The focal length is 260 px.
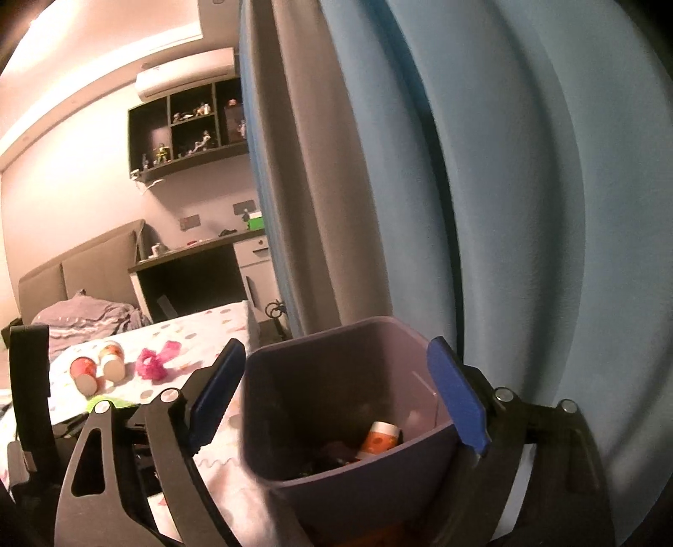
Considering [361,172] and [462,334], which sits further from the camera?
[361,172]

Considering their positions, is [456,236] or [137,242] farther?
[137,242]

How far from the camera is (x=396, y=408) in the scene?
0.409m

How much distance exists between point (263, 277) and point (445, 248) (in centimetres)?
136.3

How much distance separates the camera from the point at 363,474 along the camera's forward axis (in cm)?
16.5

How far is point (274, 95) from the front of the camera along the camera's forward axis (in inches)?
16.35

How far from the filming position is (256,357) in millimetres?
348

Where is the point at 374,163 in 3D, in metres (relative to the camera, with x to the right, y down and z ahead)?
(0.051, -0.142, 0.303)

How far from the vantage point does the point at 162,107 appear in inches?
52.53

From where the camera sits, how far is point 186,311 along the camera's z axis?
164.3cm

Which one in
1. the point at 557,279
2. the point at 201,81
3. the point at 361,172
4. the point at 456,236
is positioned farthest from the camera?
the point at 201,81

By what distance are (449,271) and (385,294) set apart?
0.176m

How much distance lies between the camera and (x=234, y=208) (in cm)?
190.5

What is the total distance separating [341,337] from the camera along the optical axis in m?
0.391

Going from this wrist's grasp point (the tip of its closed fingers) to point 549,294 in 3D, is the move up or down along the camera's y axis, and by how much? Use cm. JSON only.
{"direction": "up", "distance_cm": 2.5}

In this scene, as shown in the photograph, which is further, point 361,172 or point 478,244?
point 361,172

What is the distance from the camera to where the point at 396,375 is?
1.295 feet

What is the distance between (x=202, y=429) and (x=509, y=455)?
0.092 meters

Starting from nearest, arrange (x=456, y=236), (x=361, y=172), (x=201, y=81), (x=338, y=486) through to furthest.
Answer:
(x=338, y=486)
(x=456, y=236)
(x=361, y=172)
(x=201, y=81)

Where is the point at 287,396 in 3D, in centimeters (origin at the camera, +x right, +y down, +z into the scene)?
(-7.1, 18.5, 37.1)

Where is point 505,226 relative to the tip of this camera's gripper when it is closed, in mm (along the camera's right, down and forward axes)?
(119, -72, 23)

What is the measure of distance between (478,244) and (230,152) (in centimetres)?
194.2

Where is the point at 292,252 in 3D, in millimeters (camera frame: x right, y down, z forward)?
(-82, -48, 515)

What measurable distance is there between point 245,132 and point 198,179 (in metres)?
0.521

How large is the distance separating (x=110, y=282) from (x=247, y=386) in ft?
6.231

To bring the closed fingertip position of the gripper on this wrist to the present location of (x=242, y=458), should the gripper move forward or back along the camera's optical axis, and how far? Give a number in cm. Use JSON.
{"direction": "forward", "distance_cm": 3.6}

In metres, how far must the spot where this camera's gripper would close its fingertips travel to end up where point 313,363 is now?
0.271
